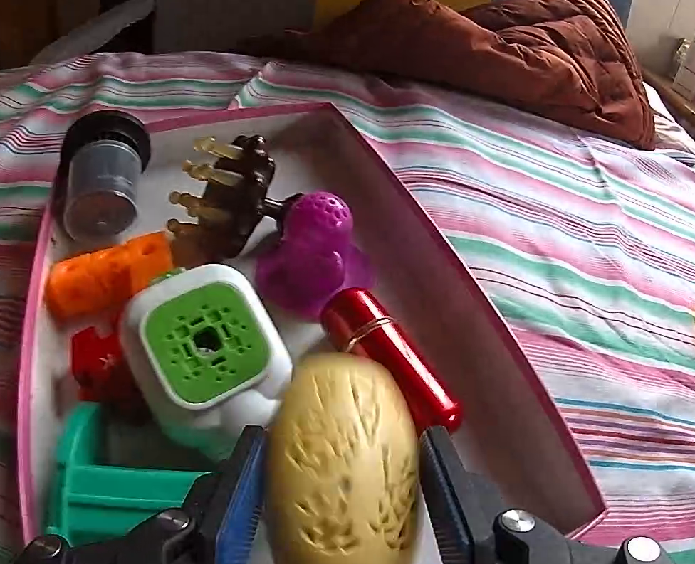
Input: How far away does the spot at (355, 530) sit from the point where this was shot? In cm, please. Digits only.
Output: 8.5
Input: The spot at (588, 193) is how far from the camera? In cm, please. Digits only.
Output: 35.4
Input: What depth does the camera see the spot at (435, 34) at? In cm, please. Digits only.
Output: 38.5
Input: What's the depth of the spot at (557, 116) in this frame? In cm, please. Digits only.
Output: 45.1
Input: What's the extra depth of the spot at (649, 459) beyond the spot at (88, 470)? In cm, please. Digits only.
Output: 6.6
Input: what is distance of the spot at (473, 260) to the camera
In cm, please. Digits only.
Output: 24.6
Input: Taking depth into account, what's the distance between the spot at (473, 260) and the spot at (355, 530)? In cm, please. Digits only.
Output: 18.9
